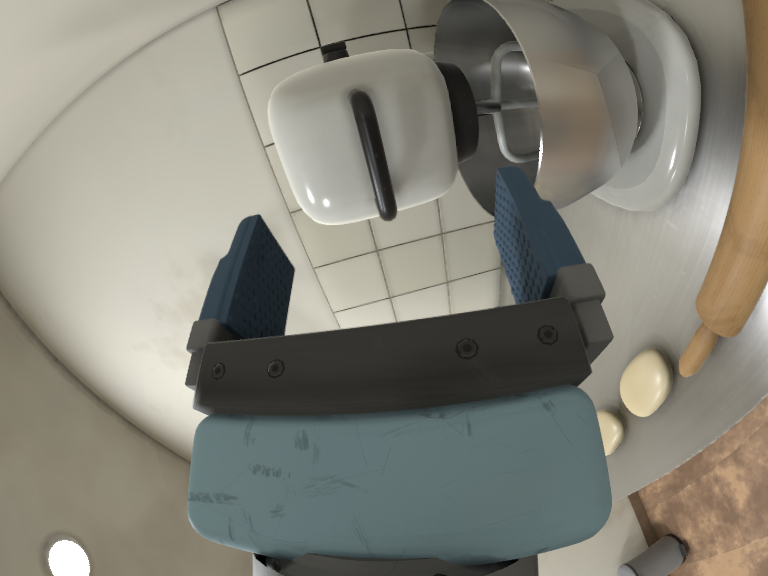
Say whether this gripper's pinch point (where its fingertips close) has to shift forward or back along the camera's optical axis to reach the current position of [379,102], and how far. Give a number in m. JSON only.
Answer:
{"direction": "forward", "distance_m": 0.030}

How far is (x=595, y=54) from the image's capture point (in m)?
0.130

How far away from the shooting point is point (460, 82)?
184 mm

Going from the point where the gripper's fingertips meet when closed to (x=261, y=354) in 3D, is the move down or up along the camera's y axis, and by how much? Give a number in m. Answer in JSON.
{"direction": "down", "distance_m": 0.043}

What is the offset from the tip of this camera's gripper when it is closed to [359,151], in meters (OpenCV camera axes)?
(-0.014, -0.054, 0.047)

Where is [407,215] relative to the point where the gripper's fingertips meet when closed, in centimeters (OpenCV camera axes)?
(5.1, -12.6, 52.6)

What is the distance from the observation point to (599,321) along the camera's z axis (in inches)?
2.56

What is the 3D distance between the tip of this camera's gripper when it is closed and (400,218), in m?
0.543

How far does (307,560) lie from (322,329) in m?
0.812

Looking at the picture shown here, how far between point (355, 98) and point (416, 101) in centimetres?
4.7

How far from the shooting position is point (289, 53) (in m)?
0.414

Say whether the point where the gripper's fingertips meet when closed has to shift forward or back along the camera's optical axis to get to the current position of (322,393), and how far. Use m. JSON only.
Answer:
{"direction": "back", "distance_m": 0.065}

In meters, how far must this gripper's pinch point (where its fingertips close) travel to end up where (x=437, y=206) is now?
0.555

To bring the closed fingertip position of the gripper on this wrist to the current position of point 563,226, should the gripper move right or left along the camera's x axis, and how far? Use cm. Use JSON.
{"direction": "right", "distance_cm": 5.5}

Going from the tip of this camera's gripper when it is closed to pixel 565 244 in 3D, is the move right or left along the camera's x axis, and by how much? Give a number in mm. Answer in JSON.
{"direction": "right", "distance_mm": 53}

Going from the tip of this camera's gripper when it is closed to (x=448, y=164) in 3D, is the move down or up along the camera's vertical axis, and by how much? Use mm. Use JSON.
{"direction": "up", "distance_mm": 54}

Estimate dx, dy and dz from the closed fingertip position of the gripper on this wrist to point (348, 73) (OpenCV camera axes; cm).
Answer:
(-2.0, -9.8, 2.5)

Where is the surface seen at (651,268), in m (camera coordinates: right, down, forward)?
(0.308, -0.022, 0.271)

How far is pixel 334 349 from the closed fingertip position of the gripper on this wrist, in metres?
0.073

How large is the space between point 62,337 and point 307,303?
966 millimetres
